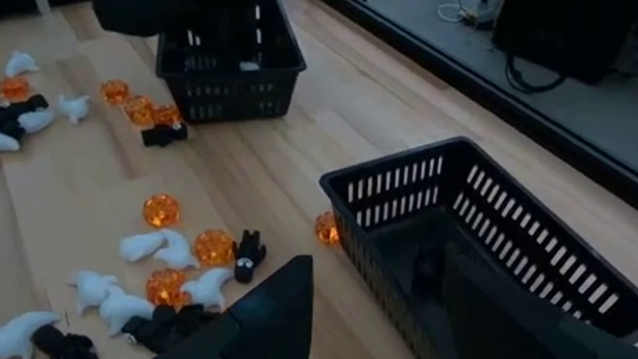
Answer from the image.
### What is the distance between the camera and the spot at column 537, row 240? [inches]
10.3

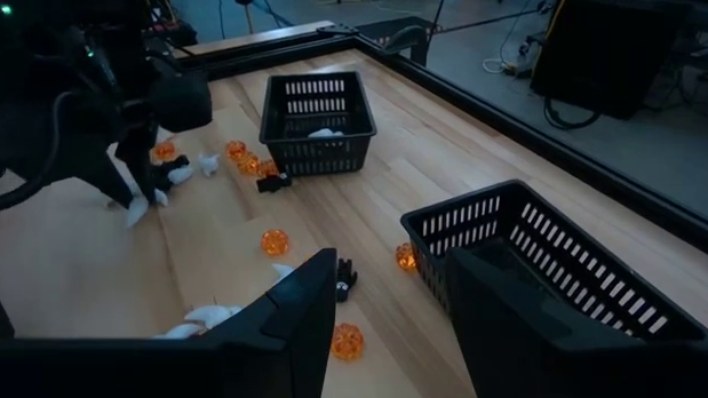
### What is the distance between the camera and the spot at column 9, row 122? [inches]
8.6

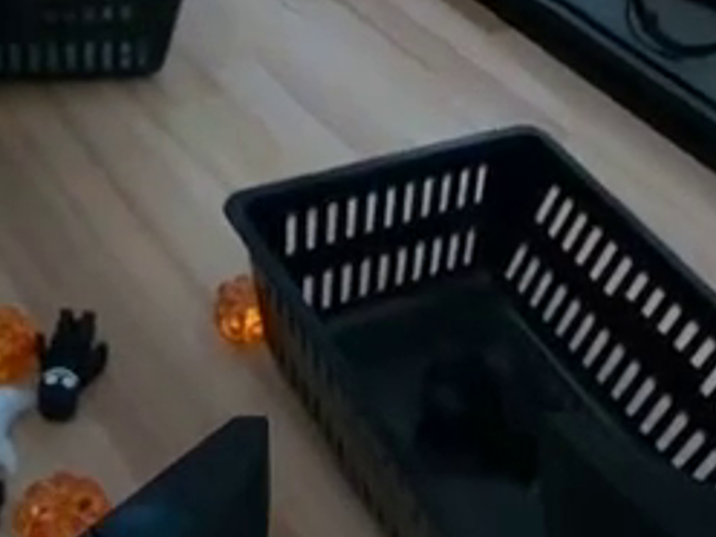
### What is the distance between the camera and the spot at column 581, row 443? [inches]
3.8

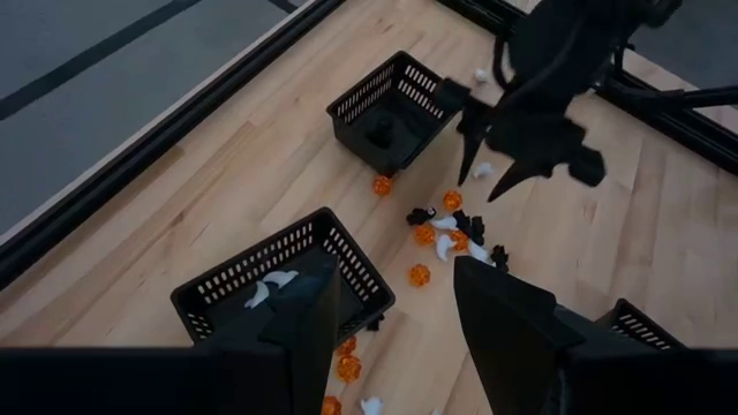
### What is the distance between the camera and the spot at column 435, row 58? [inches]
23.1

